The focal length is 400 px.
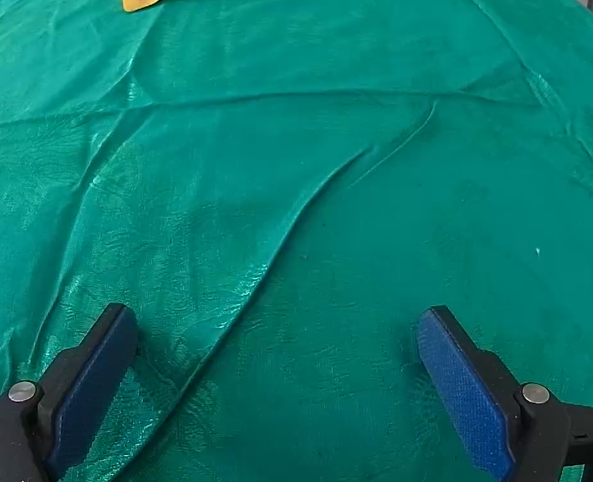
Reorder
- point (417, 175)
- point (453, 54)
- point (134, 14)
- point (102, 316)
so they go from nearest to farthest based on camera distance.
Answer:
point (102, 316) → point (417, 175) → point (453, 54) → point (134, 14)

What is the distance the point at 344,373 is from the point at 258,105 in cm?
12.3

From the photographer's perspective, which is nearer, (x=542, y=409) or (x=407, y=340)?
(x=542, y=409)

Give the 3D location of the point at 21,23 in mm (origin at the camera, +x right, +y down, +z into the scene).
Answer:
(-237, -184, 241)

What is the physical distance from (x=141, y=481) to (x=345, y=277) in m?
0.09

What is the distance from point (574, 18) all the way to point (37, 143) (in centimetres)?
46.3

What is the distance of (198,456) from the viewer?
0.321 ft

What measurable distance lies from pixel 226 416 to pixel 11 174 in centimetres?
14.6

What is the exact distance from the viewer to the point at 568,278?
0.13 metres

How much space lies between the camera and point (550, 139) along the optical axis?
17.2cm

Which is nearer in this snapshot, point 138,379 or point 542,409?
point 542,409

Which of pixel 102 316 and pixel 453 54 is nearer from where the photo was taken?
pixel 102 316

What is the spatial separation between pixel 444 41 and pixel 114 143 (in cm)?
20.4

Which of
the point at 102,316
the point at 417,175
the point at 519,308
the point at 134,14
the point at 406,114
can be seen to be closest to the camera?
the point at 102,316

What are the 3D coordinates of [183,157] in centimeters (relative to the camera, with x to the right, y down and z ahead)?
(-4.7, -3.4, 15.6)

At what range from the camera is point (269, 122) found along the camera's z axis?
0.17 meters

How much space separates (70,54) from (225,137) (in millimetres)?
144

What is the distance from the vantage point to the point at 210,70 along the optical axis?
0.622 feet

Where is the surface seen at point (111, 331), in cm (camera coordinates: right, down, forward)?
(-4.8, 2.5, 9.4)

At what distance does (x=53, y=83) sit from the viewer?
7.38 inches

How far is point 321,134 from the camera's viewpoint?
16.5cm

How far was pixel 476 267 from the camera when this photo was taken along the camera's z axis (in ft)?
0.43

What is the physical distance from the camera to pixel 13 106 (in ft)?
0.58
